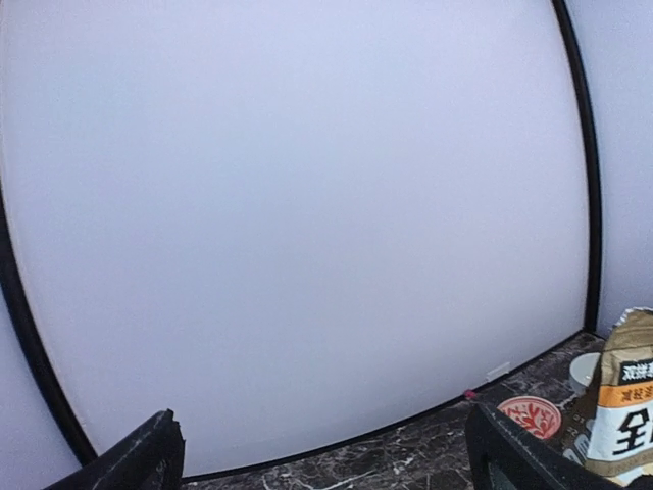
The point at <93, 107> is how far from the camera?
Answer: 41.8 cm.
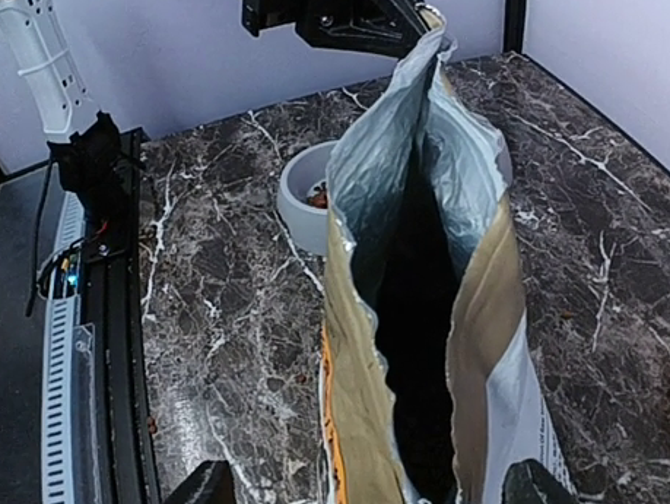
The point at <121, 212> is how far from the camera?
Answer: 64.4 cm.
